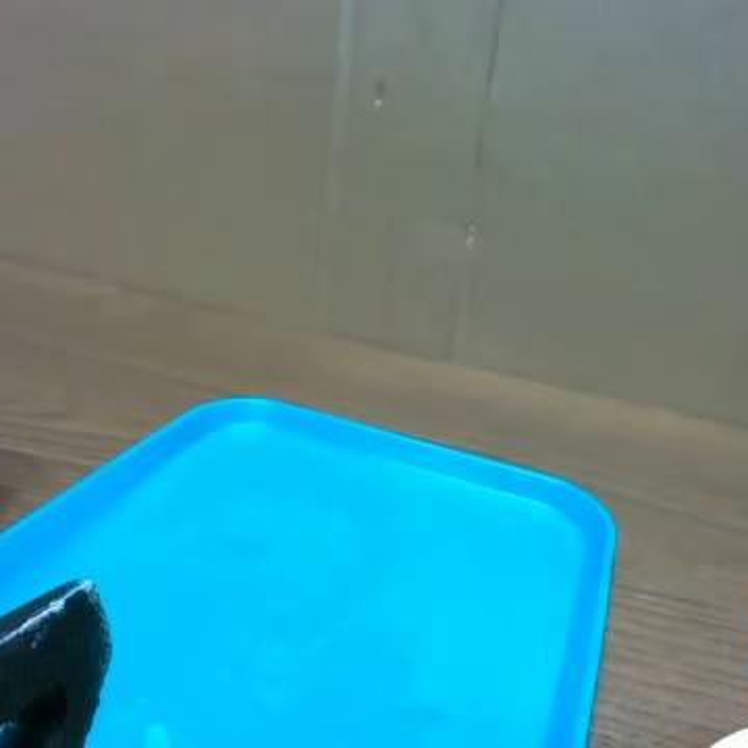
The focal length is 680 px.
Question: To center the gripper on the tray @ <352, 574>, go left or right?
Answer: left

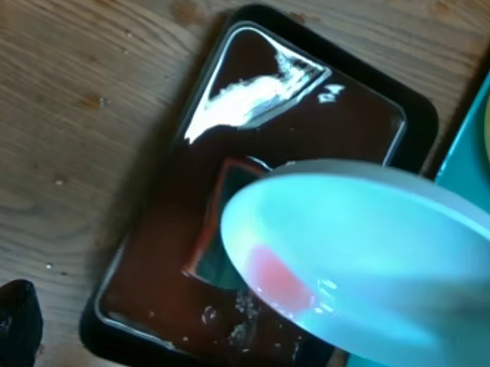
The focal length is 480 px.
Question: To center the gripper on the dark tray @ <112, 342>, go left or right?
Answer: left

